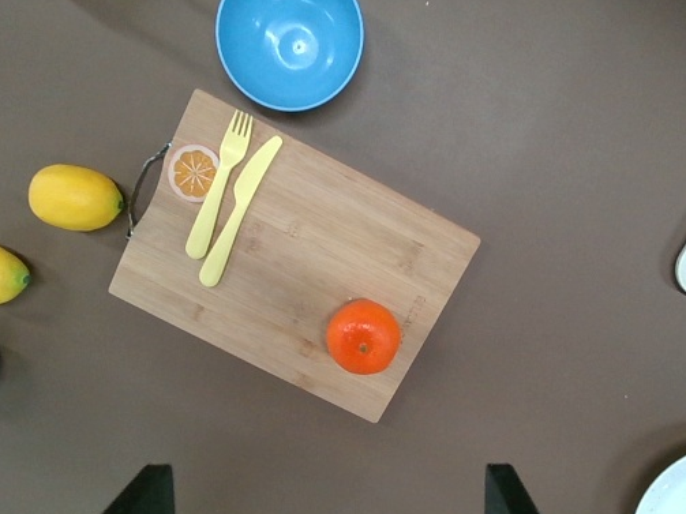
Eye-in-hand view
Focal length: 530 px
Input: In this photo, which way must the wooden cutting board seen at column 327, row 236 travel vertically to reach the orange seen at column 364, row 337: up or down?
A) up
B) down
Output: B
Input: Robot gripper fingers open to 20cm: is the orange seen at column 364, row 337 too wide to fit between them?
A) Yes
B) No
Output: B
